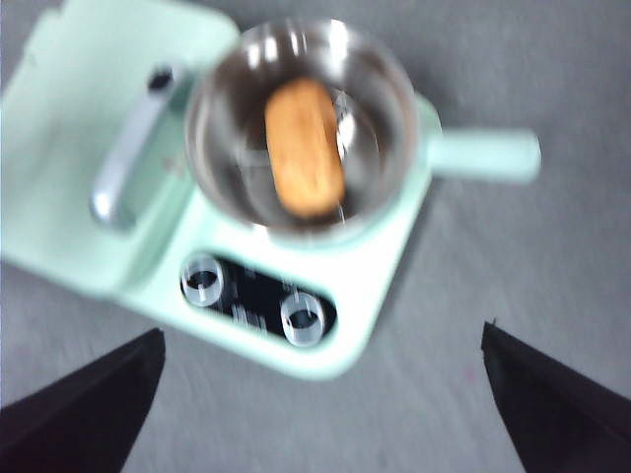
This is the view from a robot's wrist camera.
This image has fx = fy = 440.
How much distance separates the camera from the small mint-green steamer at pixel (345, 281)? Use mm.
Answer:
Approx. 359 mm.
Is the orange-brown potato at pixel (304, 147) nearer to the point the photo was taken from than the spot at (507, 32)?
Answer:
Yes.
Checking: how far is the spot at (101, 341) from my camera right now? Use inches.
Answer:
Approx. 16.6 in.
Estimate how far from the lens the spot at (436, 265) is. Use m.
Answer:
Approx. 0.410 m.
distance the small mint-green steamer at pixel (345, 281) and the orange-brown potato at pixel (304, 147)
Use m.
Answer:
Approx. 0.121 m.
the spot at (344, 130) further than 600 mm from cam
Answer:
No.
